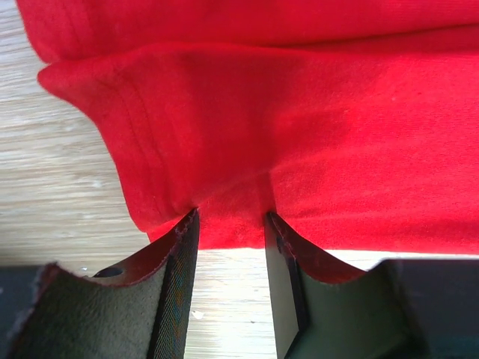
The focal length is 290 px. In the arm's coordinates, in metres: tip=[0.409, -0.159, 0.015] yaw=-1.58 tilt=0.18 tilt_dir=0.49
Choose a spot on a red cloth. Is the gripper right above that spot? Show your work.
Red cloth: pixel (326, 112)
Where the gripper would land: (233, 215)
Offset right in the image ≈ 0.036 m
Offset up in the image ≈ 0.058 m
Image right, in the arm's axes = (cos(yaw), sin(yaw)) = (cos(-1.58), sin(-1.58)) = (-0.009, -1.000)
Image up, in the arm's axes = (-sin(yaw), cos(yaw)) = (1.000, -0.009)
Move = offset right × image right + offset up × image up = 0.036 × (-0.009, -1.000) + 0.058 × (1.000, -0.009) = (0.058, -0.037) m
Goal = tip + move = (0.409, -0.159) + (0.058, -0.037) = (0.467, -0.196) m
Distance to move = √(0.058² + (-0.037)²) = 0.069 m
Lined up (within 0.02 m)? 0.069 ≥ 0.02, so no
